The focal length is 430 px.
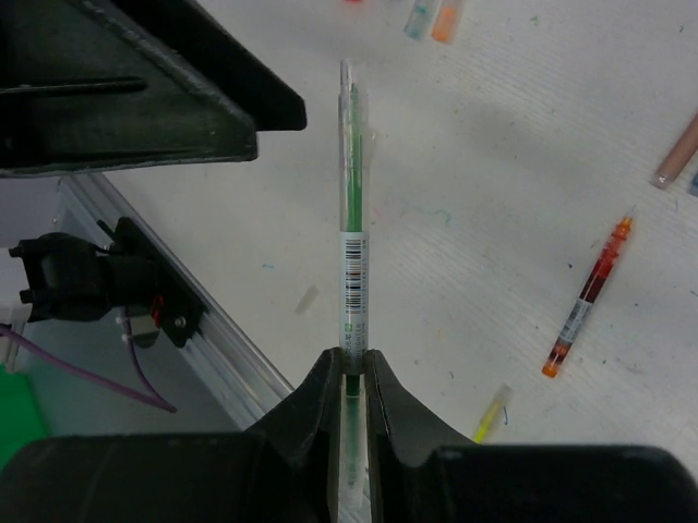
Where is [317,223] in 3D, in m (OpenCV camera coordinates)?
(-0.037, -0.042, 0.404)

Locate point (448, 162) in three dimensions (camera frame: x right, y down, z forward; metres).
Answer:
(0.070, -0.081, 0.331)

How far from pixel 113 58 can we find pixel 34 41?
2.2cm

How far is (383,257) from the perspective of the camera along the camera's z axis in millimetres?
368

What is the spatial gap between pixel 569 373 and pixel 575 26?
231 millimetres

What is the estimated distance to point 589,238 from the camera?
0.281 metres

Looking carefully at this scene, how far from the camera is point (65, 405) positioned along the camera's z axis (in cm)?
71.1

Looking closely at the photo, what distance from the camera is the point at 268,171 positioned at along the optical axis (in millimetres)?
436

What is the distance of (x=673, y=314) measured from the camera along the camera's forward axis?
0.258m

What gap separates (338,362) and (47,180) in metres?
0.752

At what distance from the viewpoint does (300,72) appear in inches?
16.00

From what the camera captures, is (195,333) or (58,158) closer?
(58,158)

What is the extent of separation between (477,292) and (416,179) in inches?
4.04

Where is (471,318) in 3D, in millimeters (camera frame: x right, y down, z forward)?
(87, 39, 327)

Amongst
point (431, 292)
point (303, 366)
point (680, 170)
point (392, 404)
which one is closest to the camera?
point (392, 404)

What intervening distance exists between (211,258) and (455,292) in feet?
0.966

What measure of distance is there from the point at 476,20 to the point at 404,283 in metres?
0.207

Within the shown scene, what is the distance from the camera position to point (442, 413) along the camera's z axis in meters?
0.345

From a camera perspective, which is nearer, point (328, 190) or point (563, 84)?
point (563, 84)

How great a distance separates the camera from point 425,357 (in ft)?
1.151

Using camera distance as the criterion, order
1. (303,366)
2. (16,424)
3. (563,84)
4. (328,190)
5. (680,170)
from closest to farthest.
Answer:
(680,170) → (563,84) → (328,190) → (303,366) → (16,424)

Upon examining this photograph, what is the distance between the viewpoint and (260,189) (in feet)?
1.458

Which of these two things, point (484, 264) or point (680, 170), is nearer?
point (680, 170)
